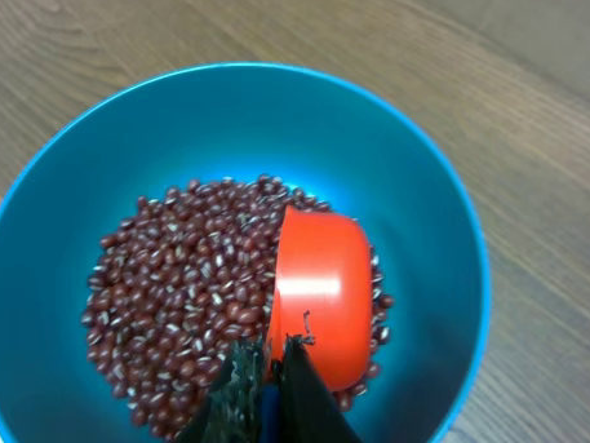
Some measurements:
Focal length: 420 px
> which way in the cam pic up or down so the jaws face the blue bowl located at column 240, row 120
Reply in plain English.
The gripper should go up.
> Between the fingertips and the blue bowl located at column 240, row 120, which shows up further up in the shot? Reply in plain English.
The blue bowl located at column 240, row 120 is further up in the shot.
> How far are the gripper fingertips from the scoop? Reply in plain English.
About 3.1 cm straight-line.
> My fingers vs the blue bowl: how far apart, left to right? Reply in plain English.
It's 1.9 cm left.
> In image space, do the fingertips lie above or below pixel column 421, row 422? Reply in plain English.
The fingertips appear above pixel column 421, row 422 in the frame.
